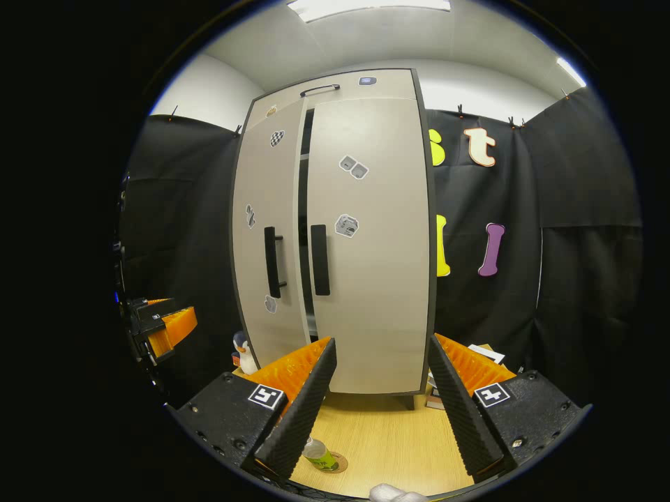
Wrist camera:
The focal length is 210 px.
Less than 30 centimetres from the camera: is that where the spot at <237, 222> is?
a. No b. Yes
a. No
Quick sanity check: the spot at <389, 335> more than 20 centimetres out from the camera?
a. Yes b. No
a. Yes
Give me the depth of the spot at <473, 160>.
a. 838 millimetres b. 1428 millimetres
a. 838 millimetres
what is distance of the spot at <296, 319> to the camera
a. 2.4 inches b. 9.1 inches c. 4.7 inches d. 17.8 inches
d. 17.8 inches
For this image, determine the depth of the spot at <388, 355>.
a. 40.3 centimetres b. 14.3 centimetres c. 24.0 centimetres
a. 40.3 centimetres
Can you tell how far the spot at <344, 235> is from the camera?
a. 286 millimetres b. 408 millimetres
b. 408 millimetres
